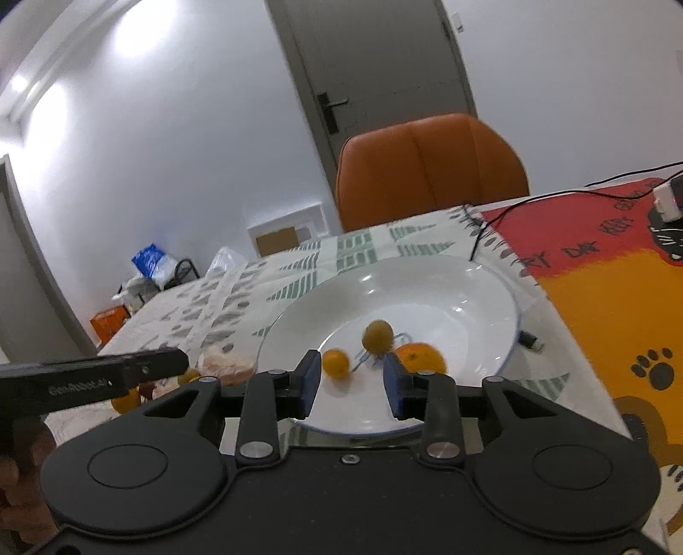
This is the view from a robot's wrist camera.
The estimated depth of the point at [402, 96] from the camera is 145.5 cm.
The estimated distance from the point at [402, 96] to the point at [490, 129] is 96.6 cm.
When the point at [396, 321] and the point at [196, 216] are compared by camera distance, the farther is the point at [196, 216].
